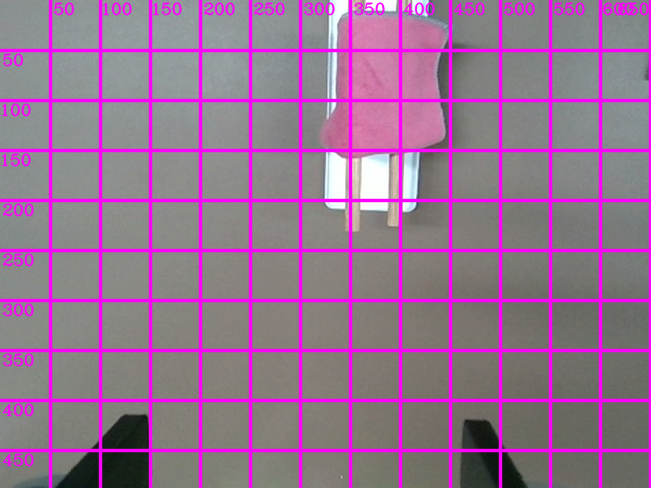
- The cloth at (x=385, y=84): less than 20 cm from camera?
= no
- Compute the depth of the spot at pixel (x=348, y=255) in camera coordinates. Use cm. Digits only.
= 63.9
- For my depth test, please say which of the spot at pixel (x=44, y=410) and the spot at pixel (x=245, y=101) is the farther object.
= spot at pixel (x=44, y=410)
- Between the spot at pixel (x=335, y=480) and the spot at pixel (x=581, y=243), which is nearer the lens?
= spot at pixel (x=581, y=243)
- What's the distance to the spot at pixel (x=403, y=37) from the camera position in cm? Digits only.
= 46.7
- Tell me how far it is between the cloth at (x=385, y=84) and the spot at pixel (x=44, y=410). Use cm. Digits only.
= 63.8
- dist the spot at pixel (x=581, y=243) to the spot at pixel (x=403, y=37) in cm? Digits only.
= 32.3
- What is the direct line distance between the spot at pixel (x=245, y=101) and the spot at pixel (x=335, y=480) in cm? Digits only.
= 50.5
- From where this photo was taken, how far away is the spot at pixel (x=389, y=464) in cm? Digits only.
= 69.6
